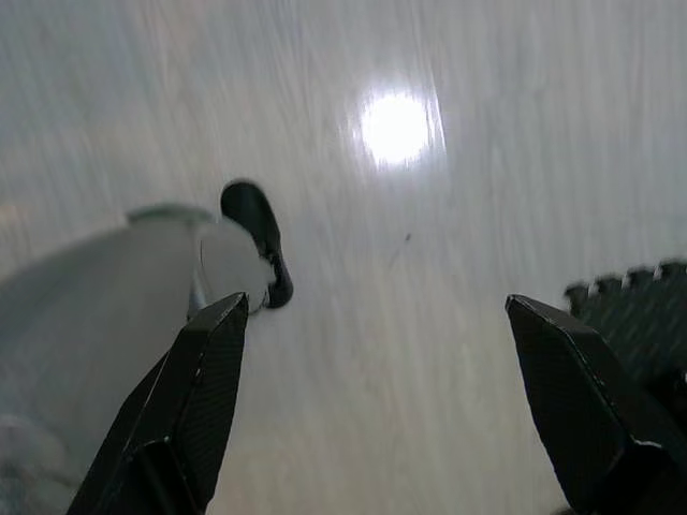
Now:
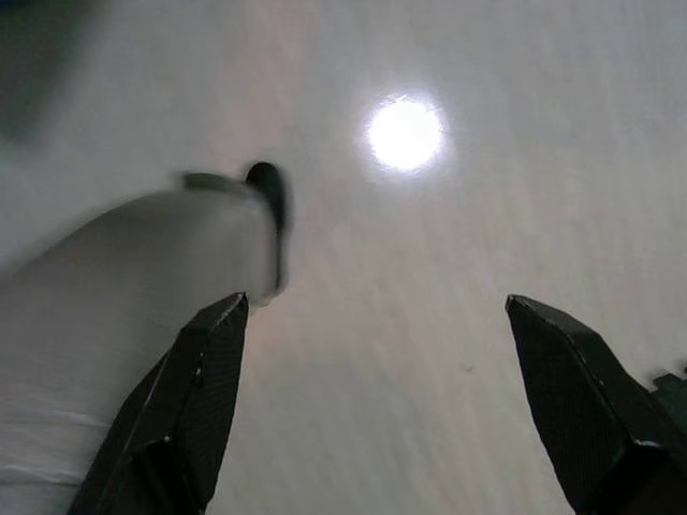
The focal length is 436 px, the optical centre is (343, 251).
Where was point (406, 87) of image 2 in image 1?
out of view
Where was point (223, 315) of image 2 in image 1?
on the gripper
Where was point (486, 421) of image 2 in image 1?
[398, 239]
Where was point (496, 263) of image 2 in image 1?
[419, 78]
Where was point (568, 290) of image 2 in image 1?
[484, 113]
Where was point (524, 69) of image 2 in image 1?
out of view
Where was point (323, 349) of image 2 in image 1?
[244, 145]
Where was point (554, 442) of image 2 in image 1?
on the gripper
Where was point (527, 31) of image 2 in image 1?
out of view
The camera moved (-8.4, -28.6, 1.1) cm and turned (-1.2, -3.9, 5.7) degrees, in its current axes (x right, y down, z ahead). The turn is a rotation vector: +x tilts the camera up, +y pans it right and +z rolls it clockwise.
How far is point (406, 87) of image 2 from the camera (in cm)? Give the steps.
Same point in image 1: out of view, so can't triangulate
Depth by eye ~ 55.9 cm
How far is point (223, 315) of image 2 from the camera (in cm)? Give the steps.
Same point in image 1: it moves with the camera, so can't triangulate
Depth by eye ~ 9.6 cm
